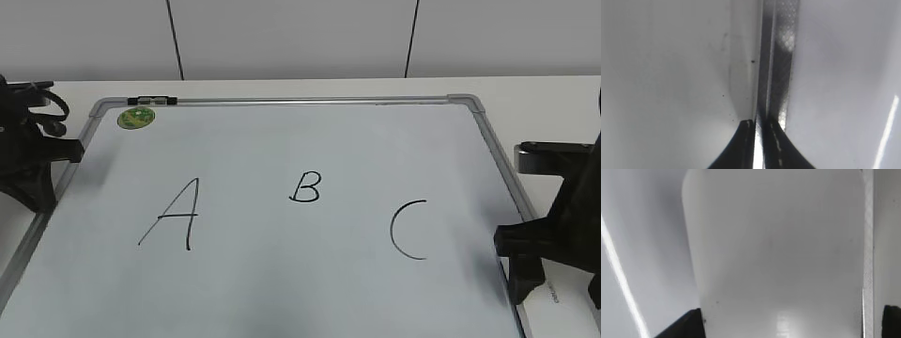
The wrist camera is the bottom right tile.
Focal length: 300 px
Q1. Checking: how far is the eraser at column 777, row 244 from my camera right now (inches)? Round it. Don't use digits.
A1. four inches

